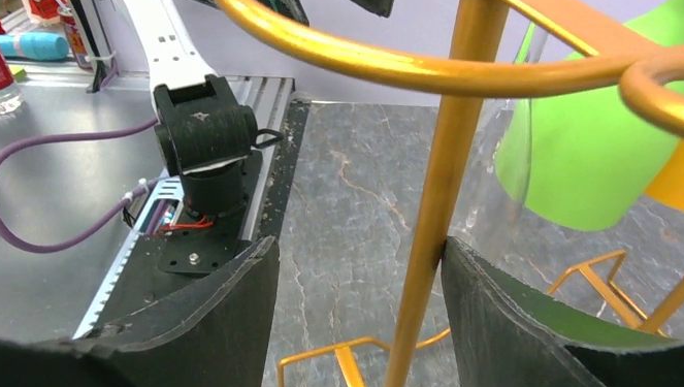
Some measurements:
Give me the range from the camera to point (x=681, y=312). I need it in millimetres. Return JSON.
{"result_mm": 410}
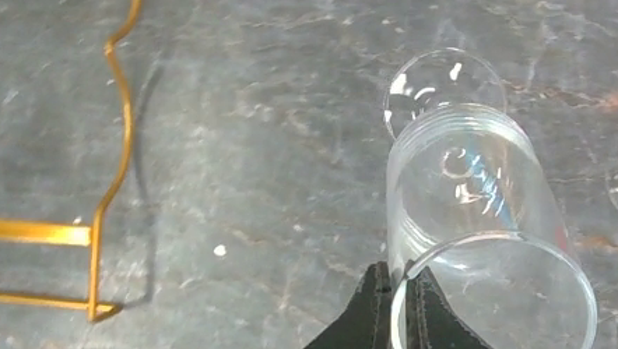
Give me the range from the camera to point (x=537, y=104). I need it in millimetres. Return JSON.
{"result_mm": 405}
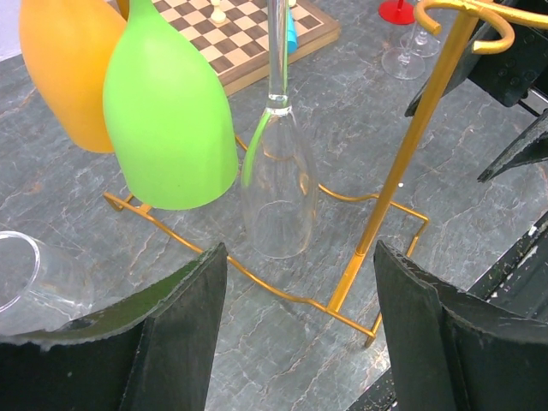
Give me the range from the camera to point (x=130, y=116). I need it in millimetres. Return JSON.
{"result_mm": 210}
